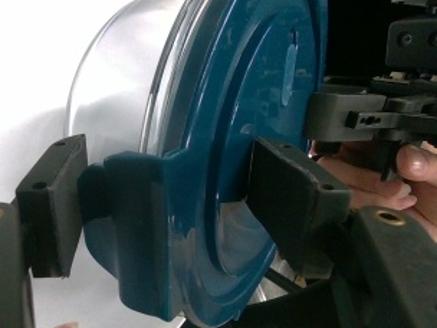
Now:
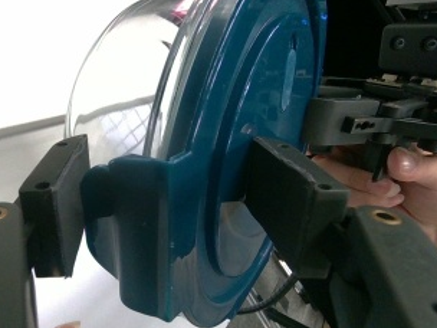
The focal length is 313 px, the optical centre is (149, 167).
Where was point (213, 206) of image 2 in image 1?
on the gripper
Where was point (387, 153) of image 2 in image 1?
moved
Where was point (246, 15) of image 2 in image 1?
moved
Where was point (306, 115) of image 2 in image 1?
moved
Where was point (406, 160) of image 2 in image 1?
moved
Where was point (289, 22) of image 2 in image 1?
moved
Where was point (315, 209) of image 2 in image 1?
on the gripper
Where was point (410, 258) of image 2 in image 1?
on the gripper
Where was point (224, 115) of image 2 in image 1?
moved
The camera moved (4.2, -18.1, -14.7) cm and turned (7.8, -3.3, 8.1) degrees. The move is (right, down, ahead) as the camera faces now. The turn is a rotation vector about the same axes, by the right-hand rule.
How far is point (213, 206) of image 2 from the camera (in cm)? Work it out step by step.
In image 1: it moves with the camera, so can't triangulate
Depth by eye ≈ 9.9 cm
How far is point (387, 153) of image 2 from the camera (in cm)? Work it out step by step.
In image 1: it moved, so can't triangulate
Depth by eye ≈ 20.2 cm
